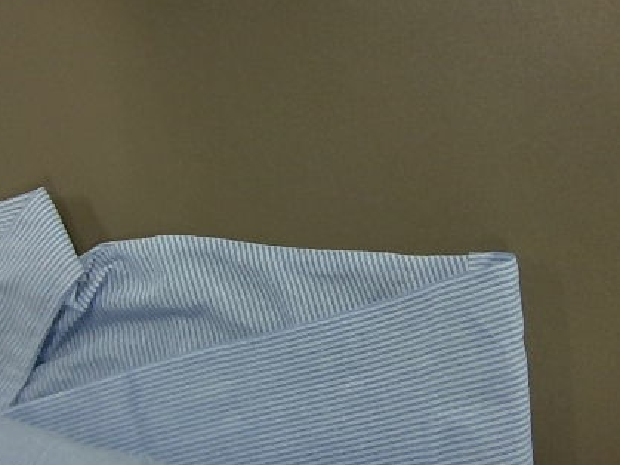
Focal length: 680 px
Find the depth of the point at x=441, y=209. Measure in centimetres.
28.8 cm

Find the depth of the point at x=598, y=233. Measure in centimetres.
27.3 cm

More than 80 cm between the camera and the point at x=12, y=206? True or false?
False

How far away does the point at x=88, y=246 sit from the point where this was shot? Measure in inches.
12.9 in

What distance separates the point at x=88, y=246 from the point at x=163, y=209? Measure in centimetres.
4.2 cm

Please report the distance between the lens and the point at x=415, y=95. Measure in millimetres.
292 mm

